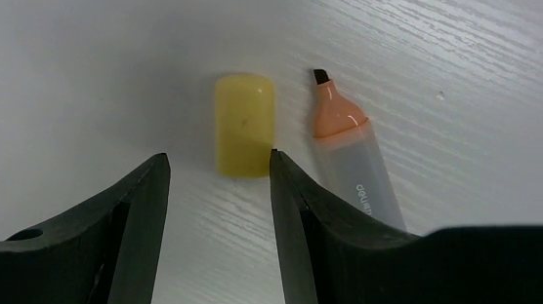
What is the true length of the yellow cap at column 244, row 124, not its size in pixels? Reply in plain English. Estimated 42 mm.
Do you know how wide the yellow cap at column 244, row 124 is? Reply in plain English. My estimate is 24 mm.
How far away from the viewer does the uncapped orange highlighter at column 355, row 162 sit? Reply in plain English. Around 159 mm.
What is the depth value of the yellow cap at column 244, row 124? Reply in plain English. Its depth is about 152 mm.
